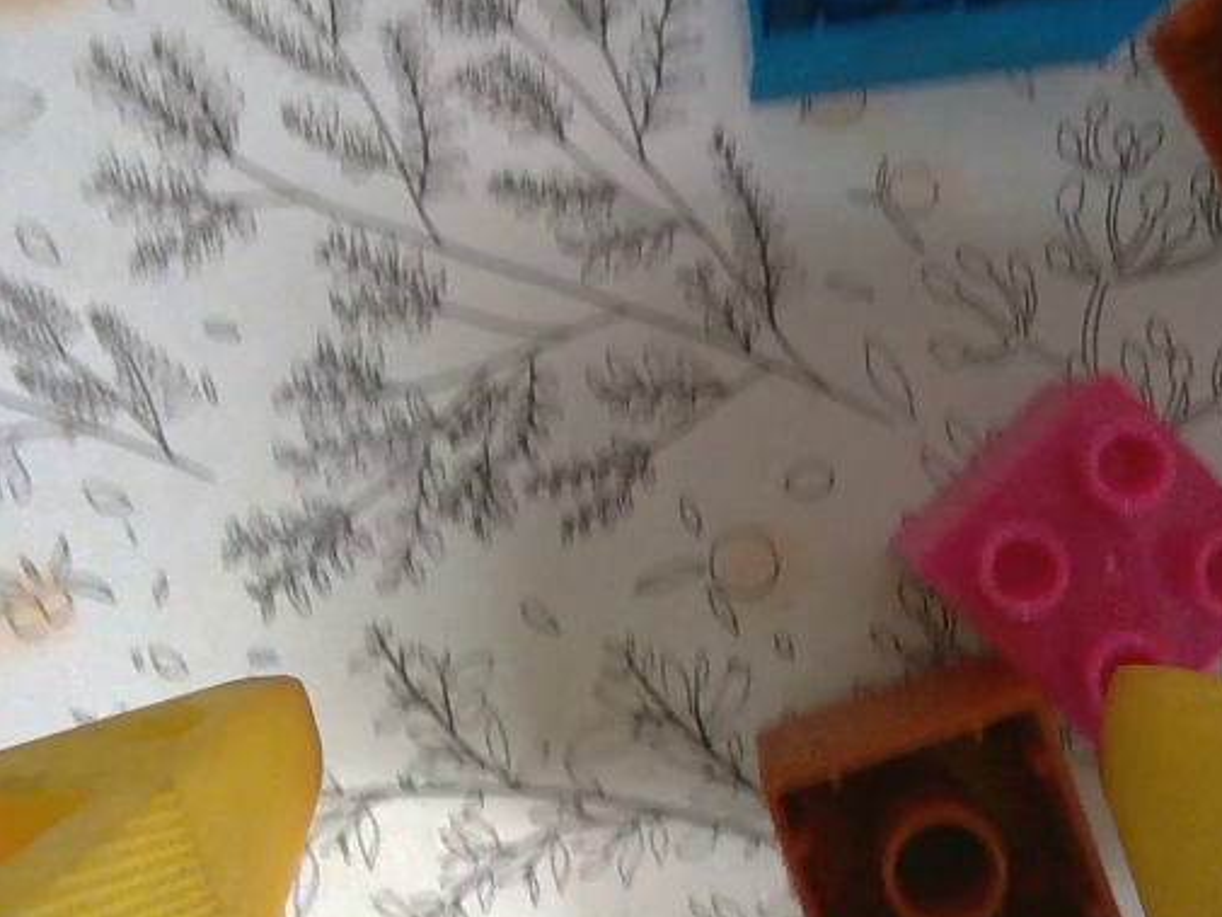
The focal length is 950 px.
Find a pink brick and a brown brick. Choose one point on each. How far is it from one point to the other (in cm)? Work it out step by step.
Pink brick: pixel (1102, 557), depth ~ 10.3 cm
Brown brick: pixel (947, 848), depth ~ 10.4 cm
Offset across the image ~ 3.7 cm
Depth offset = 10.4 - 10.3 = 0.1 cm
Distance = sqrt(offset across the image**2 + depth offset**2) = sqrt(3.7**2 + 0.1**2) = 3.7 cm
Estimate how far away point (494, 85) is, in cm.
13.1
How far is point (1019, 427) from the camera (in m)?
0.121
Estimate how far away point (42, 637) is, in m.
0.125
